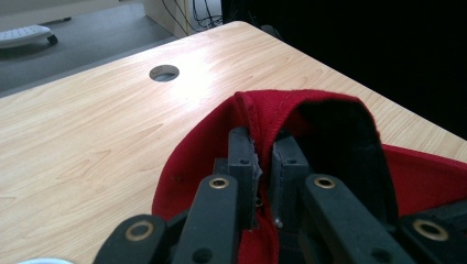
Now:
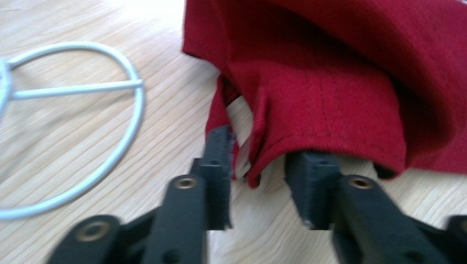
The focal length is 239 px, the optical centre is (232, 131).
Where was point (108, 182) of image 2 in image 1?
out of view
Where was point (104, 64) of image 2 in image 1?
out of view
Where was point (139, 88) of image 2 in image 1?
out of view
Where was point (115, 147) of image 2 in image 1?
out of view
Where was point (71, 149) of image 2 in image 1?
out of view
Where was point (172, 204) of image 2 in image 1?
on the gripper
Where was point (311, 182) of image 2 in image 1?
on the gripper
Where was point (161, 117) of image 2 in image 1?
out of view
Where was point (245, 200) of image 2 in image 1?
out of view
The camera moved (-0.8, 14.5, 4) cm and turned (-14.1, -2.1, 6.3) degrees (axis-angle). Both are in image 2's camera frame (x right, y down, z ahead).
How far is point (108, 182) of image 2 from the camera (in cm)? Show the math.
Match in image 1: out of view, so can't triangulate
Depth by eye: about 14.1 cm
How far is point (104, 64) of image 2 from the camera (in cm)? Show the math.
Match in image 1: out of view, so can't triangulate
Depth by eye: about 18.5 cm
